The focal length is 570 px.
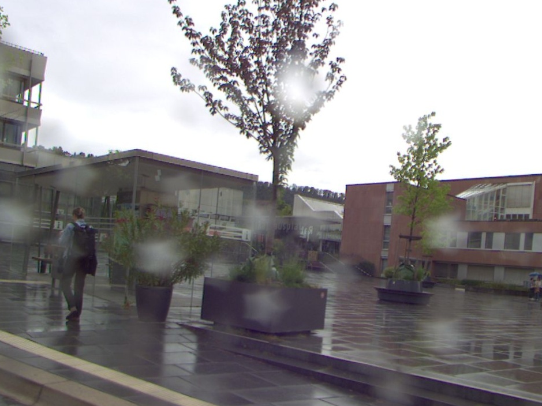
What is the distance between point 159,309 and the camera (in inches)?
353

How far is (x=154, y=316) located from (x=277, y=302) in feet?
6.56

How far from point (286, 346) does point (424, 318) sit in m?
13.3

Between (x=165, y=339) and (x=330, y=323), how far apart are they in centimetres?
434

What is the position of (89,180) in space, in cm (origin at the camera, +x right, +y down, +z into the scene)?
(-448, -51, 1442)

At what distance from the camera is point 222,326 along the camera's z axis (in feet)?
30.0

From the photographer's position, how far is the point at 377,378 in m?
6.81

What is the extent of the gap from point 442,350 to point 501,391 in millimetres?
2829

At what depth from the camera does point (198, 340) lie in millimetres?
8314

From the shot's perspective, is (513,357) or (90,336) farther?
(513,357)

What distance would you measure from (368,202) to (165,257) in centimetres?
5270

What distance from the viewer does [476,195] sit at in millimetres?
65620

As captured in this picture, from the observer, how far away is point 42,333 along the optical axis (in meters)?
7.50

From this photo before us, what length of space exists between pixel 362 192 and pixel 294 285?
2085 inches

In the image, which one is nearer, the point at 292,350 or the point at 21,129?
the point at 292,350

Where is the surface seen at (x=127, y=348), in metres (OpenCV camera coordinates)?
(-1.87, 1.81, 7.30)

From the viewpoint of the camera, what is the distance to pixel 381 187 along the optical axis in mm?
59114

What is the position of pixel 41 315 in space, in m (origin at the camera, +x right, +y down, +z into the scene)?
(-3.56, 1.69, 8.83)

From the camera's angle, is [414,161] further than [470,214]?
No

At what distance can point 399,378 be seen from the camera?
665 cm

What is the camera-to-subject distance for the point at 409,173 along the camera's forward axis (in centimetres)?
2105

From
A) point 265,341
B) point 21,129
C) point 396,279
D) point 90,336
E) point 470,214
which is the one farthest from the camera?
point 470,214

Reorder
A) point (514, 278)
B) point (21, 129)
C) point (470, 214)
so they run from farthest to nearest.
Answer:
1. point (470, 214)
2. point (514, 278)
3. point (21, 129)
